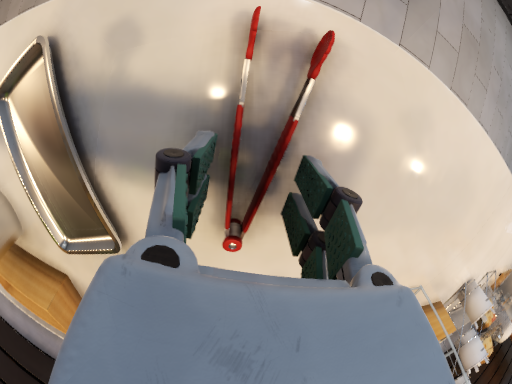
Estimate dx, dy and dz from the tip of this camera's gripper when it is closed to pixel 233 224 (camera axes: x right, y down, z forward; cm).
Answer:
(-1.8, 3.1, 5.2)

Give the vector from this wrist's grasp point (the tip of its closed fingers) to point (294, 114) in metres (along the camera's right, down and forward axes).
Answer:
(0.029, -0.052, 0.006)

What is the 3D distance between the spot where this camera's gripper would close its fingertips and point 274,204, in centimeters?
5.9

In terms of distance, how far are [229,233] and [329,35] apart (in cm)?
16.9

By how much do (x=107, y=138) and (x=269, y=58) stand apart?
5.86 inches

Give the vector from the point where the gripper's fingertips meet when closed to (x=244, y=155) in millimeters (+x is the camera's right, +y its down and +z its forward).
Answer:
(-7, -26, 30)

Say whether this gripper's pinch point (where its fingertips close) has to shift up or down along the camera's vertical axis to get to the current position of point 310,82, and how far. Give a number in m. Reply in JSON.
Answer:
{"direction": "up", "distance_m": 0.067}

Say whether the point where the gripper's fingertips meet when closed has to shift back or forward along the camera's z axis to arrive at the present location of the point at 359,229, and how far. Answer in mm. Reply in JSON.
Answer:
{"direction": "back", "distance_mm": 60}

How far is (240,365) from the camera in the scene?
22mm

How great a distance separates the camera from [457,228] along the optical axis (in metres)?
0.225

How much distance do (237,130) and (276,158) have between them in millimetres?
32

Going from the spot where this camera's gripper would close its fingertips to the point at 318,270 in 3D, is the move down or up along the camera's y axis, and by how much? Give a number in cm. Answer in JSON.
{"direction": "down", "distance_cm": 3.9}

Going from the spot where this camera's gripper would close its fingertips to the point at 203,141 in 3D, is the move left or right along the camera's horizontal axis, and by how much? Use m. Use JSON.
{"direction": "left", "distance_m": 0.026}

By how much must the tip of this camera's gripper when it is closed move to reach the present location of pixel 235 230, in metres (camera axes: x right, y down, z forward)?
(-0.016, 0.036, 0.046)

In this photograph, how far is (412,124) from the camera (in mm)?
146

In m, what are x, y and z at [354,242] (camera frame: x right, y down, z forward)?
(0.033, 0.017, 0.062)

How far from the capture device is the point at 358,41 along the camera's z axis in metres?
0.114

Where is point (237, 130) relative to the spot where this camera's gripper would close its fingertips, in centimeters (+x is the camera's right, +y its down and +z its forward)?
(-1.0, -3.6, -0.4)

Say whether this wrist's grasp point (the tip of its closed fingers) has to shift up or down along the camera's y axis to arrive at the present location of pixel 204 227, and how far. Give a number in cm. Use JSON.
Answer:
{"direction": "down", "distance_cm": 3.7}

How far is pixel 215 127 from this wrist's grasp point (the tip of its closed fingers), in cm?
5.7
